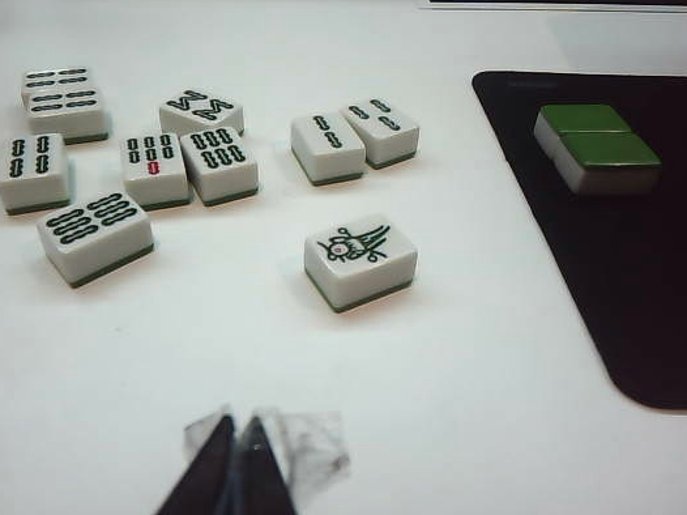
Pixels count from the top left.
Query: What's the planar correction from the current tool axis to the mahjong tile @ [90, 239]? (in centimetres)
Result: 8.6 centimeters to the left / 6.6 centimeters down
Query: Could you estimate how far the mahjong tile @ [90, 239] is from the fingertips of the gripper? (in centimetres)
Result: About 19.6 centimeters
